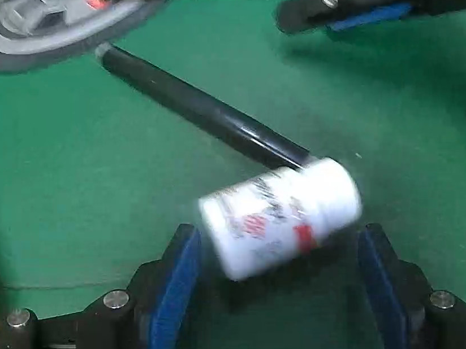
Which way the white bottle moves to reach the black tube, left or right in the image: left.
Vertical direction of the black tube from the white bottle in the frame: up
